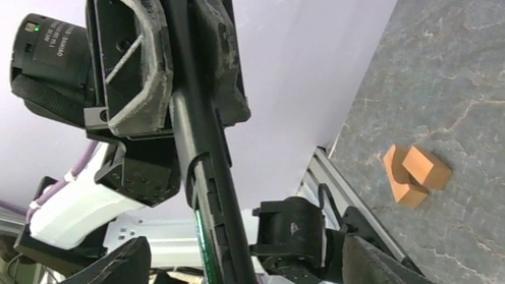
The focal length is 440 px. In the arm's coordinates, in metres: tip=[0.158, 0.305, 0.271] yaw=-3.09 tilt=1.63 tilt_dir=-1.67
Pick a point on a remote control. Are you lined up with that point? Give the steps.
Remote control: at (212, 204)
Spot straight below the gripper: right of the picture
Gap right in the picture ≈ 0.020 m, after correcting for the viewing angle (in raw pixels, the point is left of the landing spot)
Gap up in the picture ≈ -0.006 m
Picture right, in the arm's axes = (cos(yaw), sin(yaw)) = (cos(-3.09), sin(-3.09)) = (-0.999, -0.052)
Picture up, in the arm's axes = (-sin(yaw), cos(yaw)) = (0.052, -0.999)
Move = gap right * picture right + gap up * picture up = 0.020 * (-0.999, -0.052) + (-0.006) * (0.052, -0.999) = (-0.020, 0.005) m
Target = tip + move = (0.158, 0.305) + (-0.020, 0.005) = (0.138, 0.310) m
Distance to move = sqrt((-0.020)^2 + 0.005^2) = 0.021 m
Lined up (within 0.02 m)? 0.021 >= 0.02, so no
